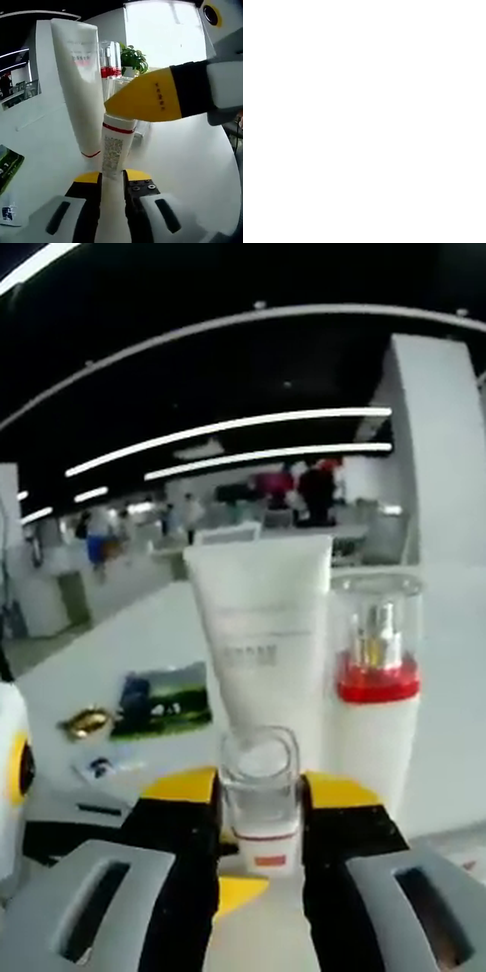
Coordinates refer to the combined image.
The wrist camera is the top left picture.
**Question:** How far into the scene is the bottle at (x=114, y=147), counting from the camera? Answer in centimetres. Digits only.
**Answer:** 8.8

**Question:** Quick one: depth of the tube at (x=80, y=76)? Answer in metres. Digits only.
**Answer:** 0.082

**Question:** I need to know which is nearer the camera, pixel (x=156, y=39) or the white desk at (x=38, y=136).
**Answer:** white desk at (x=38, y=136)

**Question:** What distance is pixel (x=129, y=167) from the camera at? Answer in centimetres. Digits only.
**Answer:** 14.5

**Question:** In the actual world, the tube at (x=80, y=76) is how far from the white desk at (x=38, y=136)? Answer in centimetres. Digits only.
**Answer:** 21.9

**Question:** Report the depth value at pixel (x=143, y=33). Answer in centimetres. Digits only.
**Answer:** 172.2

